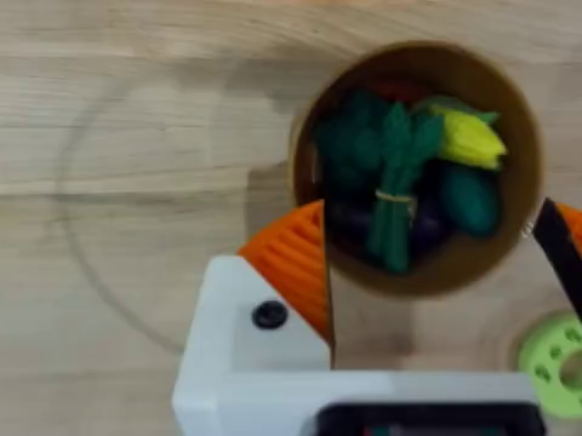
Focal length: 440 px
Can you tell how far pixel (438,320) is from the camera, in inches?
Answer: Approx. 13.6 inches
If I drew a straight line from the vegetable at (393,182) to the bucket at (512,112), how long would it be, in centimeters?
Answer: Approx. 8.4 centimeters
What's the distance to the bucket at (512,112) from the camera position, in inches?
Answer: Approx. 10.2 inches
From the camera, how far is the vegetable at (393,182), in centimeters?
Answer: Approx. 26.3 centimeters
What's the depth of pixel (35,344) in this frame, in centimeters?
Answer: Approx. 34.0 centimeters
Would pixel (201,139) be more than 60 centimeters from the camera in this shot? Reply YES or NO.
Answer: NO
